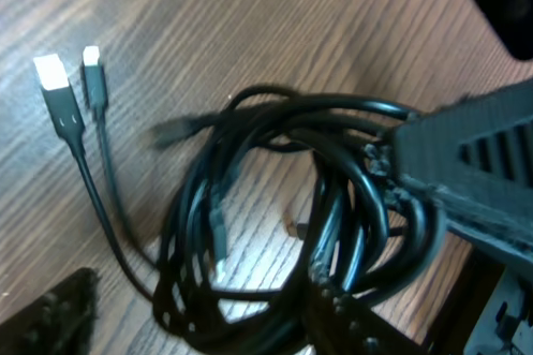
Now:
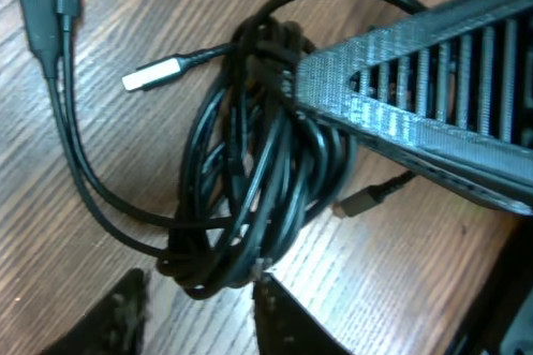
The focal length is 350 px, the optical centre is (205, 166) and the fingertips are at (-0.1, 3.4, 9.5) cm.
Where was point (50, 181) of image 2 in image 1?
[43, 181]
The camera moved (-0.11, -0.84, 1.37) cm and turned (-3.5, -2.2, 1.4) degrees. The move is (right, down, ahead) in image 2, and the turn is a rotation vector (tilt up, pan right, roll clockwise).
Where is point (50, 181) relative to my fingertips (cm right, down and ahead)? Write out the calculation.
Same point in image 1: (43, 181)
Lens distortion: small
Corrected for the turn = (43, 181) rotated by (3.5, 2.2, -1.4) degrees = (59, 163)
Shift in y = 163 − 181 = -18 px
Pixels from centre = 163 − 166 = -3 px
Depth = (focal length × move down − pixels from centre × move ahead) / shift = (350 × (-0.84) − (-3) × 1.37) / (-18) = (-294 − (-4.11)) / (-18) = -289.89 / (-18) = 16.1 cm
Right of the camera = (x − centre x) × depth / focal length = (50 − 205) × 16.1 / 350 = -7.1 cm
Down from the camera = (y − centre y) × depth / focal length = (181 − 166) × 16.1 / 350 = 0.7 cm
From the fingertips = (right, down, depth) − fingertips = (-7.1, 0.7, 16.1) − (-0.1, 3.4, 9.5) = (-7.0, -2.7, 6.6) cm
Between the fingers? no
